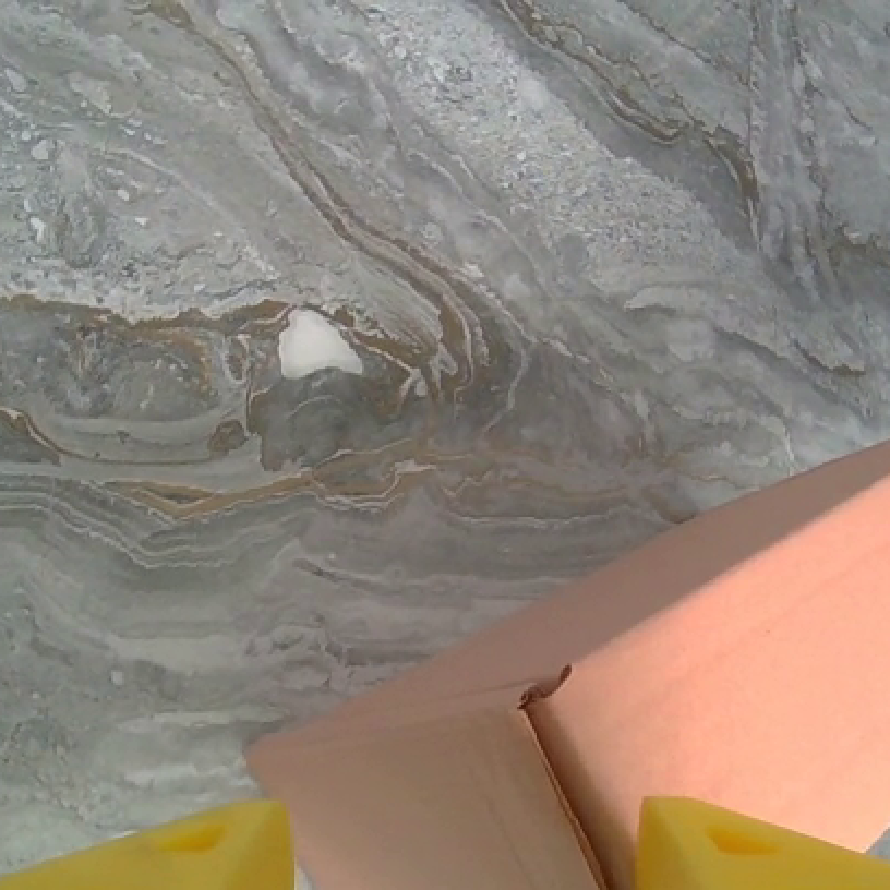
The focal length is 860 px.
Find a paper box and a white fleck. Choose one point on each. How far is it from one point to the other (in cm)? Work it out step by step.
Paper box: at (795, 655), depth ≈ 11.5 cm
White fleck: at (315, 347), depth ≈ 20.8 cm
Gap across the image ≈ 10.0 cm
Depth gap = 20.8 − 11.5 = 9.3 cm
Straight-line distance = √(gap across the image² + depth gap²) = √(10.0² + 9.3²) = 13.7 cm
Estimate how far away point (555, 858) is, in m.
0.100
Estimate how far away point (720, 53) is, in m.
0.331
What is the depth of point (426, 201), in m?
0.238
